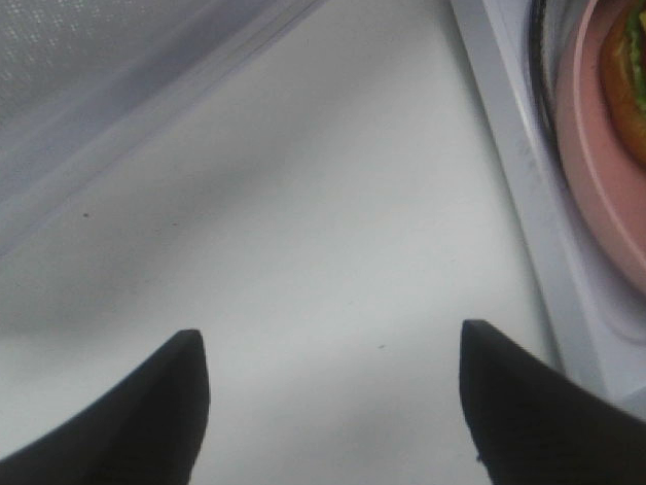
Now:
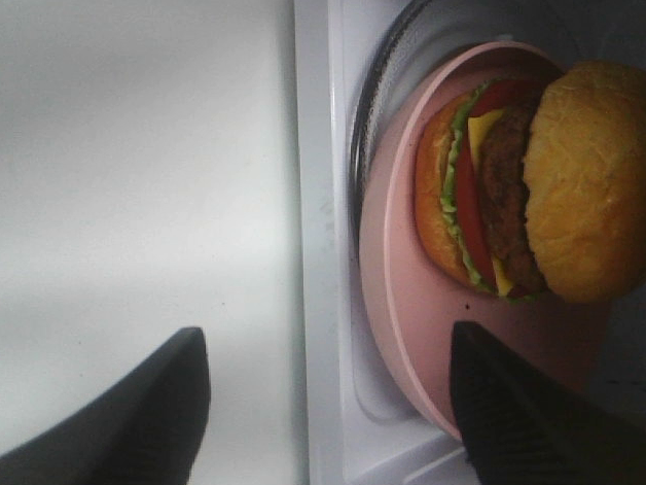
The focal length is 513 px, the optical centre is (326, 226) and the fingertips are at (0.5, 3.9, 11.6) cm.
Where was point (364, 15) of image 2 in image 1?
out of view
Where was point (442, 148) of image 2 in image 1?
[623, 54]
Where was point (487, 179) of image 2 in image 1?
out of view
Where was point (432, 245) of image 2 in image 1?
[643, 150]
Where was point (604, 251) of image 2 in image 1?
out of view
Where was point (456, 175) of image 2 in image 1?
[644, 72]
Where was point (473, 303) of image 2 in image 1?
out of view
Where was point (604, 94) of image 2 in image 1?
out of view
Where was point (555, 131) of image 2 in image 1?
out of view
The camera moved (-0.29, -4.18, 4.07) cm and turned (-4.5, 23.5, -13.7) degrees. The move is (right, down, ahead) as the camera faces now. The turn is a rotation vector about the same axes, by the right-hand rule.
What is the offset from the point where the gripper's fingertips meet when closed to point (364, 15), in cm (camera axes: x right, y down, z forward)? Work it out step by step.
In image 1: out of view, so can't triangulate
Depth by eye ≈ 24.7 cm
Right of the camera ≈ 1.8 cm
Down from the camera ≈ -10.0 cm
From the fingertips = (right, down, depth) − fingertips = (1.8, -10.0, 24.7) − (0.5, 3.9, 11.6) = (1.3, -13.9, 13.1) cm
Is that point where the fingertips would close? no
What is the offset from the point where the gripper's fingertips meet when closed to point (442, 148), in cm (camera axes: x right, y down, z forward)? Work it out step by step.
In image 1: (623, 54)
Lens distortion: small
Without the rotation = (623, 54) rotated by (4.5, -23.5, 13.7) degrees = (422, 80)
Shift in y = 80 − 148 = -68 px
Pixels from centre = 80 − 226 = -146 px
Depth = (focal length × move down − pixels from centre × move ahead) / shift = (513 × (-4.18) − (-146) × 4.07) / (-68) = (-2144.34 − (-594.22)) / (-68) = -1550.12 / (-68) = 22.8 cm
Right of the camera = (x − centre x) × depth / focal length = (442 − 326) × 22.8 / 513 = 5.2 cm
Down from the camera = (y − centre y) × depth / focal length = (148 − 226) × 22.8 / 513 = -3.5 cm
From the fingertips = (right, down, depth) − fingertips = (5.2, -3.5, 22.8) − (0.5, 3.9, 11.6) = (4.7, -7.4, 11.2) cm
Is that point where the fingertips would close? no
